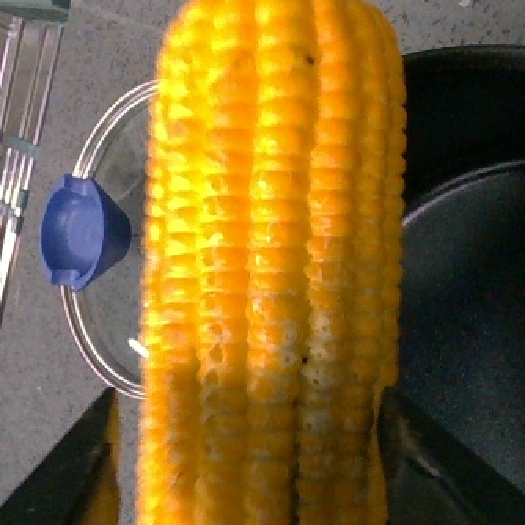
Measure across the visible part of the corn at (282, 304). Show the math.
Actual span ≈ 4.4 cm
Opposite edges: (144, 300), (397, 309)
Apparent span = sqrt((397 - 144)^2 + (309 - 300)^2) = 253 px
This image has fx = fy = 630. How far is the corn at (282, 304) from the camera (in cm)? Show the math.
Distance from the camera = focal length * actual span / apparent span = 630 * 4.4 / 253 = 11.0 cm
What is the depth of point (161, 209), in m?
0.111
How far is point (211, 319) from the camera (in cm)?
10.3
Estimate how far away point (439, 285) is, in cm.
20.3
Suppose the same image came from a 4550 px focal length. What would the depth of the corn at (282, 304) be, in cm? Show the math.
Distance from the camera = focal length * actual span / apparent span = 4550 * 4.4 / 253 = 79.1 cm
